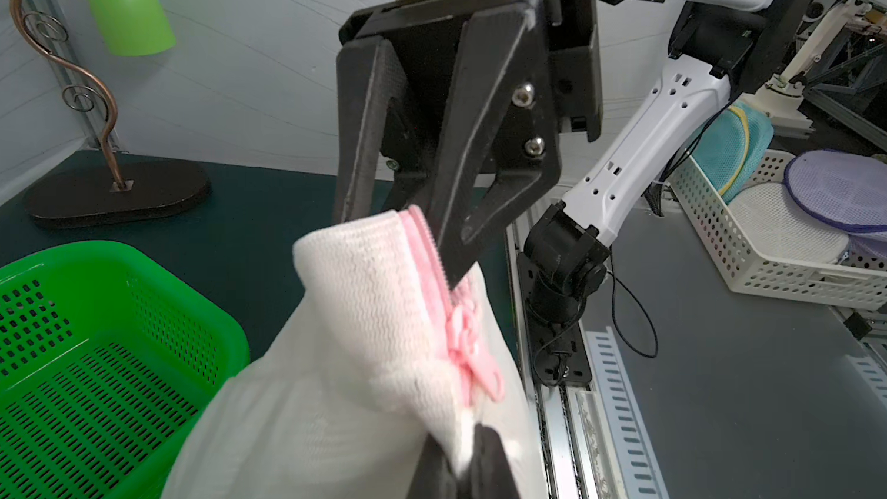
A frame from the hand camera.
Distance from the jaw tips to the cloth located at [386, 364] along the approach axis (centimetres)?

Around 0.7cm

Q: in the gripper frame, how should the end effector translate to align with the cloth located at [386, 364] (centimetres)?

Left by 1.8cm / up by 2.0cm

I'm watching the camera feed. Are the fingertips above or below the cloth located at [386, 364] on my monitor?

Below

